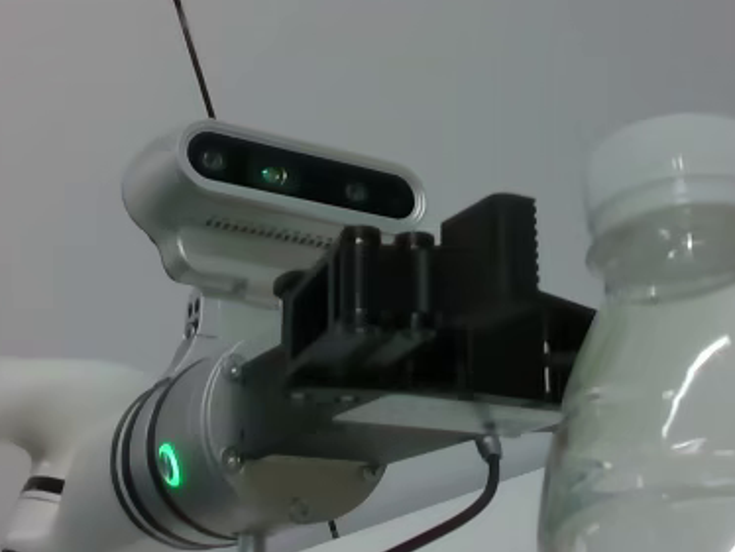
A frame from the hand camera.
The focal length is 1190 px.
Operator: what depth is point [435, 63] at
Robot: Approx. 76.8 cm
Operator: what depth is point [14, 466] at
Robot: Approx. 75.5 cm
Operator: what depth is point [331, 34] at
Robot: Approx. 75.6 cm
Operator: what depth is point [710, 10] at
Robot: Approx. 78.5 cm
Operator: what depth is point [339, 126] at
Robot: Approx. 76.6 cm
